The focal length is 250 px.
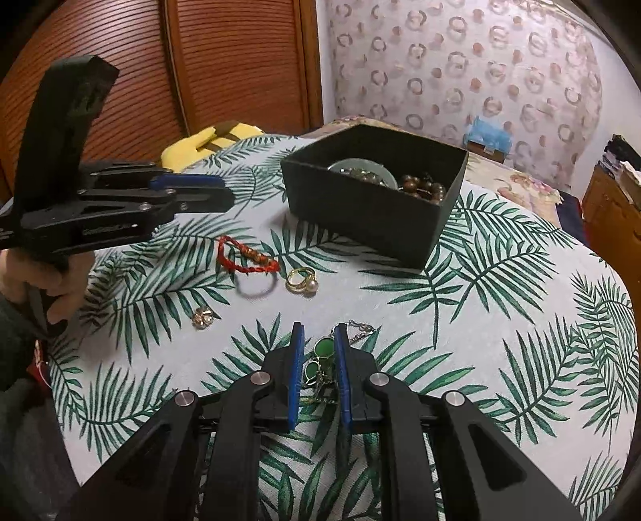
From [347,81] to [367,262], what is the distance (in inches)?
89.18

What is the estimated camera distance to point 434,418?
0.06 m

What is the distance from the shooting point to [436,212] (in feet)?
0.42

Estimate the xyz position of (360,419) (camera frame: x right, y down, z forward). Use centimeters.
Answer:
(1.3, 4.6, 6.5)

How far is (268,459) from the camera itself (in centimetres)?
9.5

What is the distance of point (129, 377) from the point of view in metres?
0.12

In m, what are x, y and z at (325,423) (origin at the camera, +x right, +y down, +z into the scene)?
(0.003, 0.077, 0.107)

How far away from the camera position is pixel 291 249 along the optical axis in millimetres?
192

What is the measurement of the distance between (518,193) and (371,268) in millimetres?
1068

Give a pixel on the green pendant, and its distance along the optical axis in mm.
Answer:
(323, 348), 133 mm

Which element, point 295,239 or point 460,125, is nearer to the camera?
point 295,239

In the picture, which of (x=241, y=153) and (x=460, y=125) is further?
(x=460, y=125)

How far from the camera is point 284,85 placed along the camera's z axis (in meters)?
0.97

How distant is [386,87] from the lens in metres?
1.57

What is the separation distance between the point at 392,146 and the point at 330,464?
0.28 meters

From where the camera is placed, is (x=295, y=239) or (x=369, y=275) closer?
(x=369, y=275)

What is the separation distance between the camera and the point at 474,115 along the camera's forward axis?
4.350 ft

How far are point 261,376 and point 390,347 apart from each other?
82mm
